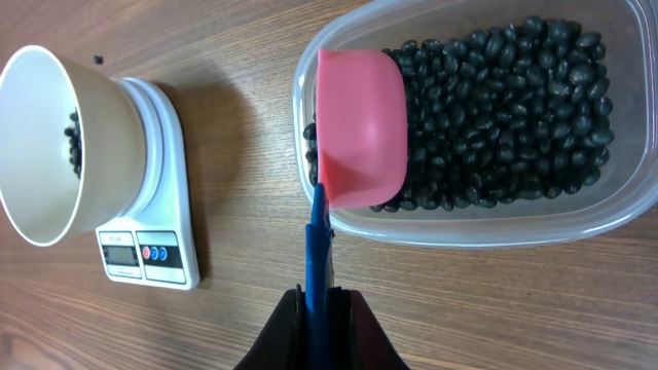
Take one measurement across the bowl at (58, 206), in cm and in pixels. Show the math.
Actual span ≈ 13.6 cm
Opposite edges: (72, 62), (72, 235)
Span in the image = 235 - 62 = 173 px
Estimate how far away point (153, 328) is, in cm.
38.4
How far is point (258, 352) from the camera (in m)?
0.061
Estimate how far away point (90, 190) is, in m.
0.251
